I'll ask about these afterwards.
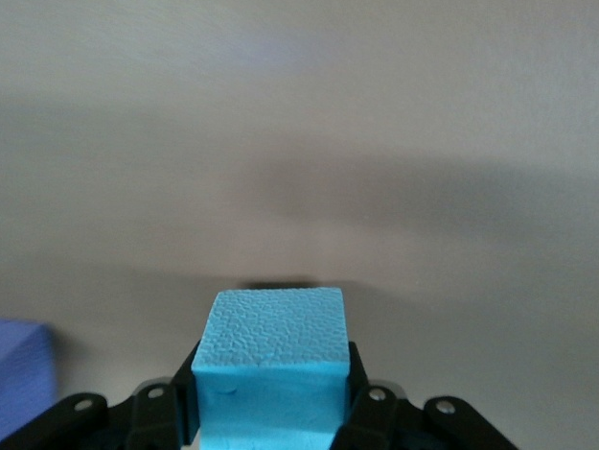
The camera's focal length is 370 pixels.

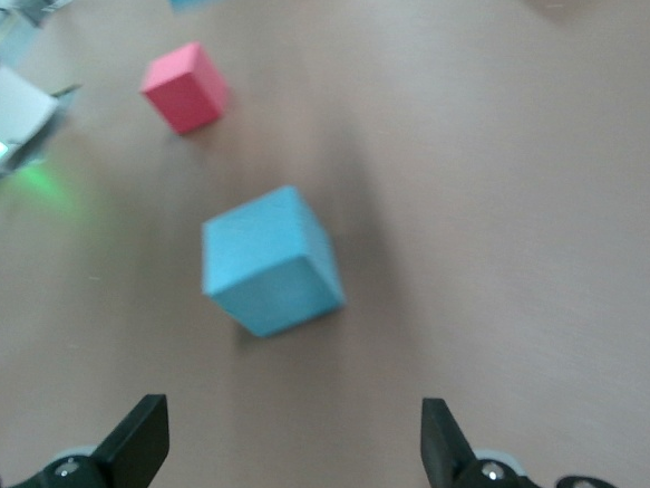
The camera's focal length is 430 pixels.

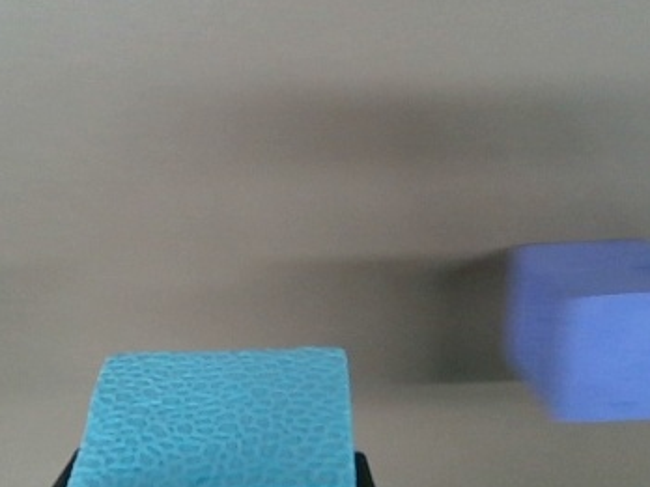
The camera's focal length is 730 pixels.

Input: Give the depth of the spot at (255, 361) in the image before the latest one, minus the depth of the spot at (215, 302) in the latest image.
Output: -2.7 inches
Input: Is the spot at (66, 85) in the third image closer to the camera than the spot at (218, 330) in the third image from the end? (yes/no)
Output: no
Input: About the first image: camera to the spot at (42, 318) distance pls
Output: around 8.4 inches
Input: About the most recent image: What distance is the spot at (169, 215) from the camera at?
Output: around 13.1 inches
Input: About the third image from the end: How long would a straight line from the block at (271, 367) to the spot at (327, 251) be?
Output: around 3.3 inches
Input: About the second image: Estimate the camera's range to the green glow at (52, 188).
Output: around 21.3 inches
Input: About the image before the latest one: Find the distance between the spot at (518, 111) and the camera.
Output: around 12.4 inches
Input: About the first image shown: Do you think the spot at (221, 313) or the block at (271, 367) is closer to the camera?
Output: the block at (271, 367)
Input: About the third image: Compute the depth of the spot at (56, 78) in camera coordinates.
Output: around 12.1 inches
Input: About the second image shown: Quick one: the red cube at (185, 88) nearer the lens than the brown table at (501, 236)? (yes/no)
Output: no
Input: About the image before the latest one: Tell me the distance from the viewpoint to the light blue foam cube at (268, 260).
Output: around 9.5 inches
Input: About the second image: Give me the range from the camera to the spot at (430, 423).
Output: around 5.2 inches
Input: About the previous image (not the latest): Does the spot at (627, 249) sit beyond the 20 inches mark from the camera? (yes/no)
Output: no
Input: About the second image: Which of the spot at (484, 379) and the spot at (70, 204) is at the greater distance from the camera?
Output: the spot at (70, 204)
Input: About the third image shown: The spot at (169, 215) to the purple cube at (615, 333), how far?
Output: around 7.8 inches
